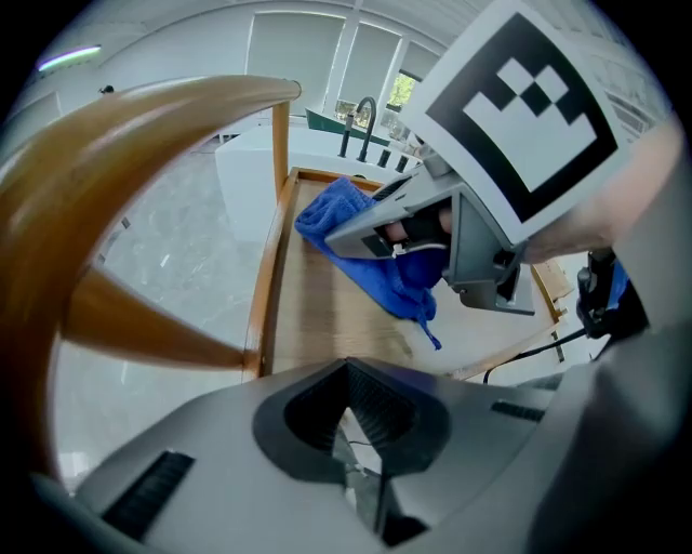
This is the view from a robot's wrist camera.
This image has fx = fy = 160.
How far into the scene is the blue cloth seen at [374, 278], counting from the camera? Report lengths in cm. 14.5 centimeters
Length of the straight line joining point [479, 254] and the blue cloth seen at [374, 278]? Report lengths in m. 0.087 meters
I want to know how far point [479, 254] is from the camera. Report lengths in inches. 2.7 inches
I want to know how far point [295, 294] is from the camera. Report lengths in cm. 14.0 centimeters
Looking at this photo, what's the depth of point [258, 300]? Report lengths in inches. 4.6 inches
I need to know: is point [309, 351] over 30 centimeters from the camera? Nope
